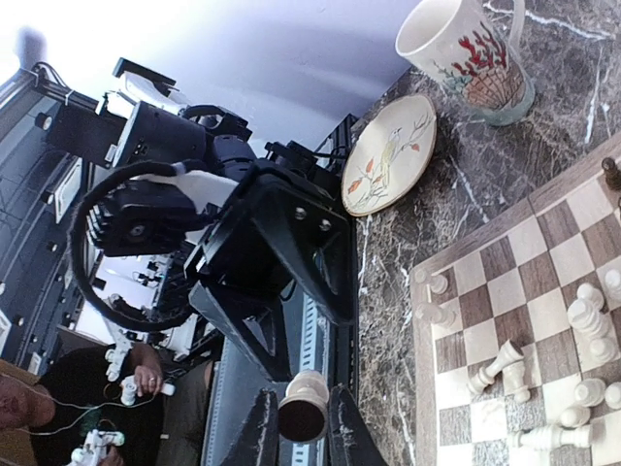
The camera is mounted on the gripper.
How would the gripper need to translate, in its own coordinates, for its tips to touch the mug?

12.1 cm right, then 13.7 cm up, then 21.2 cm forward.

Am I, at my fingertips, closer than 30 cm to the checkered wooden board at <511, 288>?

Yes.

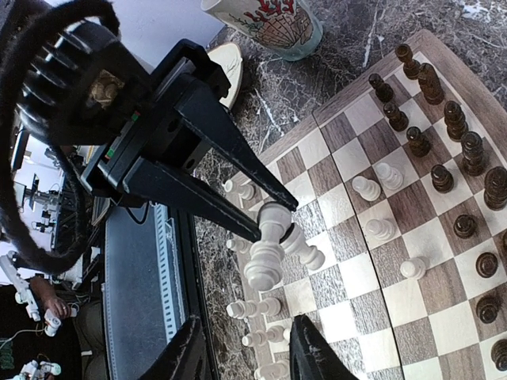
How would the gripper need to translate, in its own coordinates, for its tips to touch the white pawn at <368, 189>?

8.8 cm right, then 0.9 cm up, then 10.5 cm forward.

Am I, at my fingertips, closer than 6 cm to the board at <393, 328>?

No.

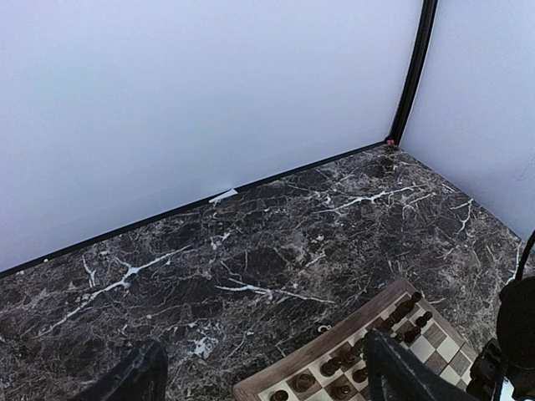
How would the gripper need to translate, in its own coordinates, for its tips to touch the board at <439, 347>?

23.4 cm right, then 21.0 cm down, then 13.1 cm forward.

